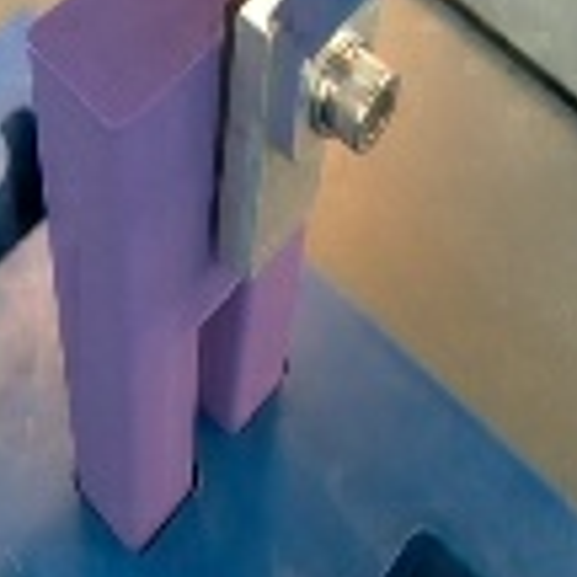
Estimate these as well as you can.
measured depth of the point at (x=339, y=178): 31.2 centimetres
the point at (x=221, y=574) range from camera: 18.3 centimetres
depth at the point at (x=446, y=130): 32.9 centimetres
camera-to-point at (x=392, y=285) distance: 29.1 centimetres
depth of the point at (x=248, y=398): 19.7 centimetres
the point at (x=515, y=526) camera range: 19.9 centimetres
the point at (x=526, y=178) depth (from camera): 32.2 centimetres
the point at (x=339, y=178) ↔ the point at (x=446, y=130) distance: 4.6 centimetres
